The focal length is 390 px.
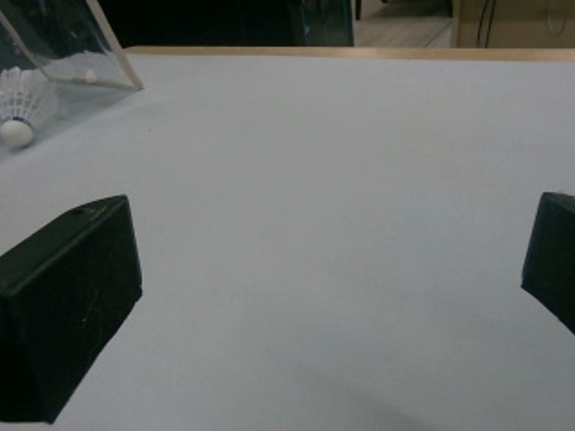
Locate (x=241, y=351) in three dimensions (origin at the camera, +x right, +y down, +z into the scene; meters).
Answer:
(-0.019, 0.058, 0.169)

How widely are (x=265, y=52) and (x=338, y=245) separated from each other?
0.456 meters

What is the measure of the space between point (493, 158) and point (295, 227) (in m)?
0.133

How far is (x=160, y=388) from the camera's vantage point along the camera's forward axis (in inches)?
6.41

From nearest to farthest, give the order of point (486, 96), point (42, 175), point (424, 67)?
point (486, 96), point (42, 175), point (424, 67)

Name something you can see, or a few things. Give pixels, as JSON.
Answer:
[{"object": "clear wall", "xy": [20, 108]}]

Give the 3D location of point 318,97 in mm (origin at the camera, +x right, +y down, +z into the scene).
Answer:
(30, -111, 367)

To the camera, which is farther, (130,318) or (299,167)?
(299,167)

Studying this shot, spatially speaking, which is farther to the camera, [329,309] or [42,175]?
[42,175]

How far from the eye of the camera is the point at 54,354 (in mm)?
63

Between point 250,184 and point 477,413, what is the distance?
19.1cm

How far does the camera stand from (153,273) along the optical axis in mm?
218

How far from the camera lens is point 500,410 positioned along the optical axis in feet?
0.422

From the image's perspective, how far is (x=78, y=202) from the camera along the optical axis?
296 mm

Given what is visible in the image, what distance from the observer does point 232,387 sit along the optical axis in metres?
0.156

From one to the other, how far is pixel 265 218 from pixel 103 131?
24.8 centimetres

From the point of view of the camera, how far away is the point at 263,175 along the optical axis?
10.97 inches

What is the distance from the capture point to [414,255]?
0.629ft
